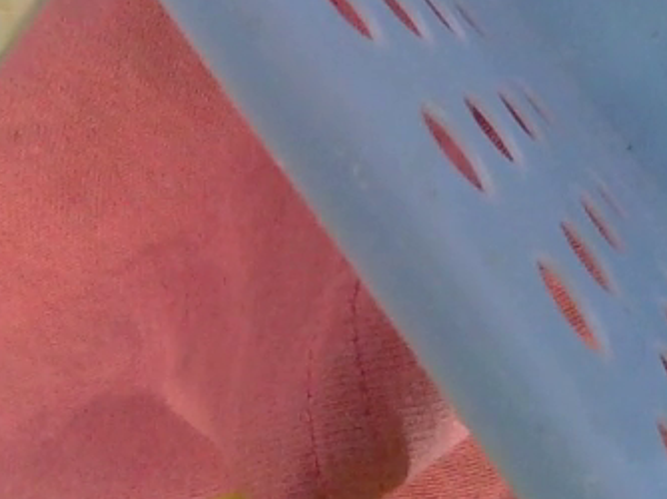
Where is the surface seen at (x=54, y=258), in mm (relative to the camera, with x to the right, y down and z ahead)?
(-60, 2, 163)

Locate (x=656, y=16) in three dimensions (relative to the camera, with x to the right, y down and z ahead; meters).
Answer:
(0.049, -0.036, 0.122)

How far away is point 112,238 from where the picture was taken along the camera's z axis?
0.516 feet

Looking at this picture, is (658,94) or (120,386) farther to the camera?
(120,386)

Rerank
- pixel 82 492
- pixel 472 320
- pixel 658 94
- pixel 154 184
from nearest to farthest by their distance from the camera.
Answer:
pixel 472 320
pixel 658 94
pixel 154 184
pixel 82 492

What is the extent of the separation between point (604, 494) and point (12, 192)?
0.449 ft

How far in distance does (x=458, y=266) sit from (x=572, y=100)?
0.262 ft

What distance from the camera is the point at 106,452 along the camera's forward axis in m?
0.17

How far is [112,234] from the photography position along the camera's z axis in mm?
157

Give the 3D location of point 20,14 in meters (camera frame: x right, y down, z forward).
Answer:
(-0.064, -0.048, 0.153)

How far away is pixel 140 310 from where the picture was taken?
16.1cm

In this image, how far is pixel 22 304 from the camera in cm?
17.1

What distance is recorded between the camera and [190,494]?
16.6 centimetres

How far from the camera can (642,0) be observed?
122 millimetres

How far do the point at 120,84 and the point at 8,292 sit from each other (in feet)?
0.20

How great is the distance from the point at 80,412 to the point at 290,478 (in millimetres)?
103

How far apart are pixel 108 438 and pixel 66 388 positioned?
0.049ft

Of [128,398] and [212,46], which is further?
[128,398]

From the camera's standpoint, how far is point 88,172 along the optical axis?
0.496ft

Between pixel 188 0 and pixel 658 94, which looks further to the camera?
pixel 658 94

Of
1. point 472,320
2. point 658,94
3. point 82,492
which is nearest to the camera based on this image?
point 472,320

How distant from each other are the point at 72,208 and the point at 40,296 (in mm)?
26

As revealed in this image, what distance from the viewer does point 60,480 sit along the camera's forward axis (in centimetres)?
18.1
